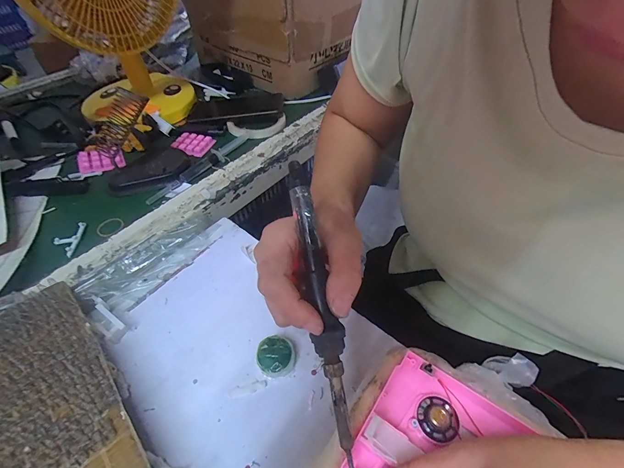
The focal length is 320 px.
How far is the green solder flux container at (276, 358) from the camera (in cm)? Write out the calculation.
Edges: (276, 334), (276, 377)
True size ≈ 3.8 cm
Apparent size = 377 − 334 = 43 px
Distance = focal length × true size ÷ apparent size = 320 × 3.8 ÷ 43 = 28.3 cm
